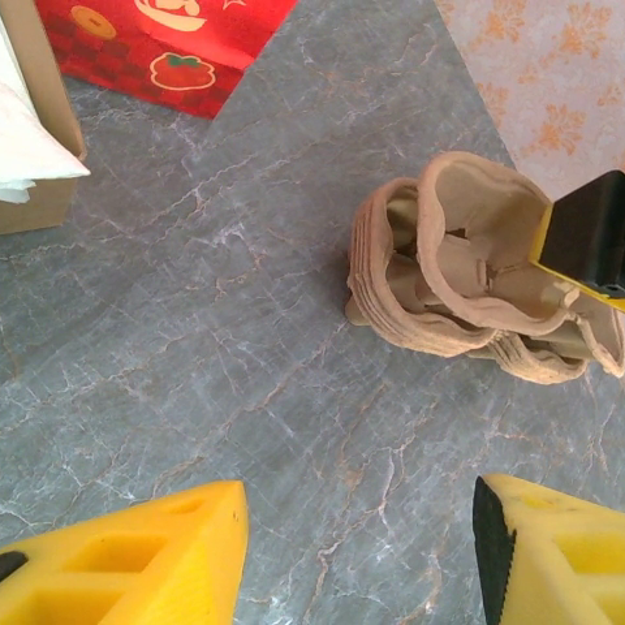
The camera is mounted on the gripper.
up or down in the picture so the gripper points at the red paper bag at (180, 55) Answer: up
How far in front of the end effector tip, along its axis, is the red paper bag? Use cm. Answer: 23.2
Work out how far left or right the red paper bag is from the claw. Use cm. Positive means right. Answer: -9.6
